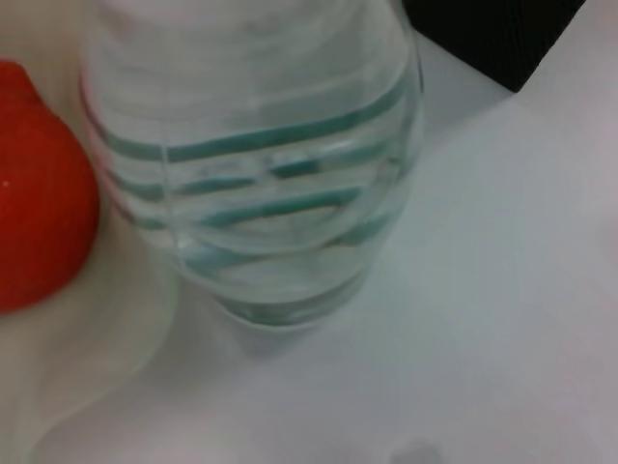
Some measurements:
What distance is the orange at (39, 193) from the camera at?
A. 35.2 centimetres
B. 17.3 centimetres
B.
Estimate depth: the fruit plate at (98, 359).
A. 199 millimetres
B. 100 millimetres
A.
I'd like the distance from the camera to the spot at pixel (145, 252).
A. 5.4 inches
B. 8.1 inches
B.
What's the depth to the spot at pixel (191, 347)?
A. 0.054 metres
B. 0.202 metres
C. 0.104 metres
B.
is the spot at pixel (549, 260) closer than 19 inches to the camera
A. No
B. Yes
B.
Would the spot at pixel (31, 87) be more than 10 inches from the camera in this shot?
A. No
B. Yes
A.
